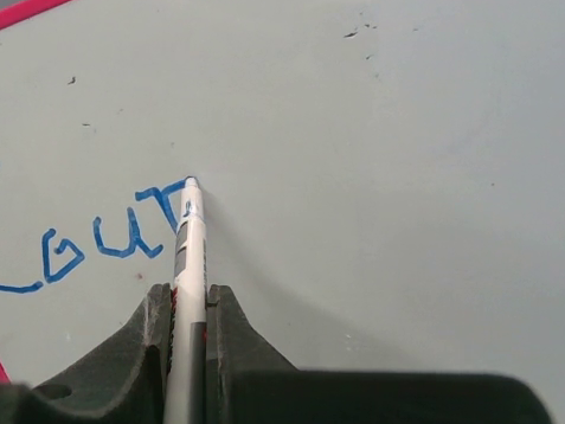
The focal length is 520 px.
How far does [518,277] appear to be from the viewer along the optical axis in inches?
7.62

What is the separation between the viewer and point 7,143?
0.196 meters

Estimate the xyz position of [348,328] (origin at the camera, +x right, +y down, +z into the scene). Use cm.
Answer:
(2.6, 4.7, 20.7)

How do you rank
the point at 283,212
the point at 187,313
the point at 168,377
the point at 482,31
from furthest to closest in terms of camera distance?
1. the point at 283,212
2. the point at 482,31
3. the point at 187,313
4. the point at 168,377

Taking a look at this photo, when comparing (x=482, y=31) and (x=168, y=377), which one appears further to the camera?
(x=482, y=31)

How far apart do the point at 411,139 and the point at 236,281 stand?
0.084 metres

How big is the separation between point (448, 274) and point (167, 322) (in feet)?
0.400

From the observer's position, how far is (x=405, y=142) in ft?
0.599

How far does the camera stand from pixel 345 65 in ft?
0.581

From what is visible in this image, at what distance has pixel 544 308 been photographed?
0.196 meters

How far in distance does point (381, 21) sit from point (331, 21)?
0.016m

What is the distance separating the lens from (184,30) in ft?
0.584

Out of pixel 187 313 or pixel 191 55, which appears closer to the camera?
pixel 187 313

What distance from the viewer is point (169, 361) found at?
99 millimetres

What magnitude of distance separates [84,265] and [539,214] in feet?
0.572

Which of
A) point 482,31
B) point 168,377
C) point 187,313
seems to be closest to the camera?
point 168,377

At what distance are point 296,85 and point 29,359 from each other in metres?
0.176

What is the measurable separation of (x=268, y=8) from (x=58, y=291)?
14.5cm

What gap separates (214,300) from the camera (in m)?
0.123

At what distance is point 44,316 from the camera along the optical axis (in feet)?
0.723

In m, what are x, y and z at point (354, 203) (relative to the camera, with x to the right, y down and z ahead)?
(0.025, -0.003, 0.191)

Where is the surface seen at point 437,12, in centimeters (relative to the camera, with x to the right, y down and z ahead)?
(4.8, -6.2, 17.0)

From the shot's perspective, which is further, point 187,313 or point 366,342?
point 366,342
